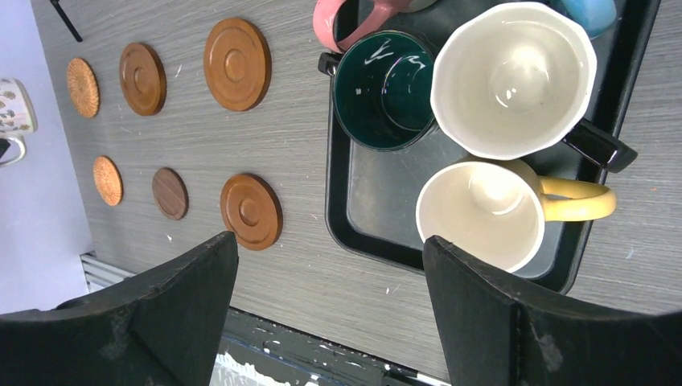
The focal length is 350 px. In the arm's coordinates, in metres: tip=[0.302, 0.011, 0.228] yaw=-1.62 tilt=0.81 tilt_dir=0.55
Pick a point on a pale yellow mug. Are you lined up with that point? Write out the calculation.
Pale yellow mug: at (486, 205)
Spot straight below the gripper: (451, 170)
Error right in the image ≈ 0.035 m
Error up in the image ≈ -0.027 m
Image right, in the arm's axes = (cos(yaw), sin(yaw)) = (cos(-1.62), sin(-1.62)) = (-0.049, -0.999)
Image up, in the arm's axes = (-sin(yaw), cos(yaw)) = (0.999, -0.049)
Move = error right × image right + error up × image up = 0.035 × (-0.049, -0.999) + (-0.027) × (0.999, -0.049) = (-0.029, -0.034) m
Goal = tip + move = (0.302, 0.011) + (-0.029, -0.034) = (0.273, -0.023) m
Distance to move = √((-0.029)² + (-0.034)²) = 0.045 m
Lined up (within 0.02 m)? 0.045 ≥ 0.02, so no
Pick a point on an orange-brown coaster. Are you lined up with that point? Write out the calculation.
Orange-brown coaster: at (237, 63)
Spot straight below the gripper: (451, 170)
Error right in the image ≈ -0.267 m
Error up in the image ≈ 0.115 m
Image right, in the arm's axes = (cos(yaw), sin(yaw)) = (cos(-1.62), sin(-1.62)) = (-0.049, -0.999)
Image up, in the arm's axes = (-sin(yaw), cos(yaw)) = (0.999, -0.049)
Move = error right × image right + error up × image up = -0.267 × (-0.049, -0.999) + 0.115 × (0.999, -0.049) = (0.128, 0.261) m
Goal = tip + move = (0.302, 0.011) + (0.128, 0.261) = (0.430, 0.272) m
Distance to move = √(0.128² + 0.261²) = 0.291 m
Lined up (within 0.02 m)? 0.291 ≥ 0.02, so no
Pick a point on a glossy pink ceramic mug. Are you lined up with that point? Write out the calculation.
Glossy pink ceramic mug: at (322, 31)
Spot straight below the gripper: (451, 170)
Error right in the image ≈ -0.072 m
Error up in the image ≈ 0.111 m
Image right, in the arm's axes = (cos(yaw), sin(yaw)) = (cos(-1.62), sin(-1.62)) = (-0.049, -0.999)
Image up, in the arm's axes = (-sin(yaw), cos(yaw)) = (0.999, -0.049)
Move = error right × image right + error up × image up = -0.072 × (-0.049, -0.999) + 0.111 × (0.999, -0.049) = (0.114, 0.066) m
Goal = tip + move = (0.302, 0.011) + (0.114, 0.066) = (0.416, 0.077) m
Distance to move = √(0.114² + 0.066²) = 0.132 m
Lined up (within 0.02 m)? 0.132 ≥ 0.02, so no
